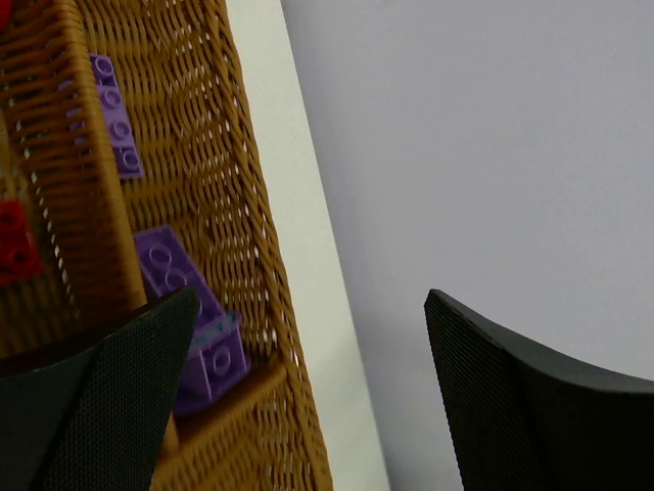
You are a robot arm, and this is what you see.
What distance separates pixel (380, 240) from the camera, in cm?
46.6
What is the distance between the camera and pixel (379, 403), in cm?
52.8
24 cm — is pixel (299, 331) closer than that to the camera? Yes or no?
no
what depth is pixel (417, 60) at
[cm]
40.0
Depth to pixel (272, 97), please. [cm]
37.7
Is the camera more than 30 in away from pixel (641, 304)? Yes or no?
no
